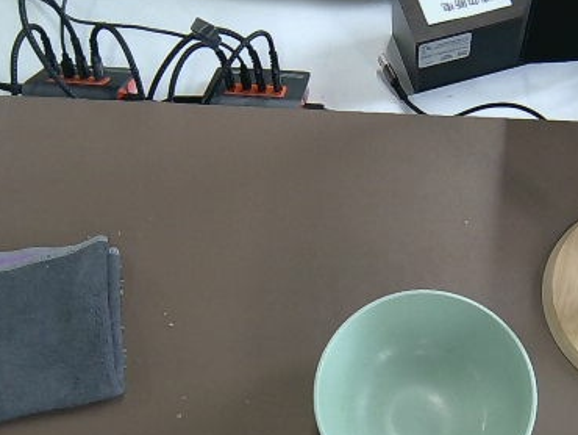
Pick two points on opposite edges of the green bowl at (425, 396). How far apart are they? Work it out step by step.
Physical size ≈ 13.3 cm
Opposite edges: (314, 397), (536, 397)
Size in pixels = 536 − 314 = 222 px
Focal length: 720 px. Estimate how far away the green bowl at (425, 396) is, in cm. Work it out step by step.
Distance = focal length × physical size / size in pixels = 720 × 13.3 / 222 = 43.1 cm
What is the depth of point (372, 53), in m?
0.72
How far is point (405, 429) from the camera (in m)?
0.47
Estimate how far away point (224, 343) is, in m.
0.51
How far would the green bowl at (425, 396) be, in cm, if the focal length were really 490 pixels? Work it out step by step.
Distance = focal length × physical size / size in pixels = 490 × 13.3 / 222 = 29.4 cm
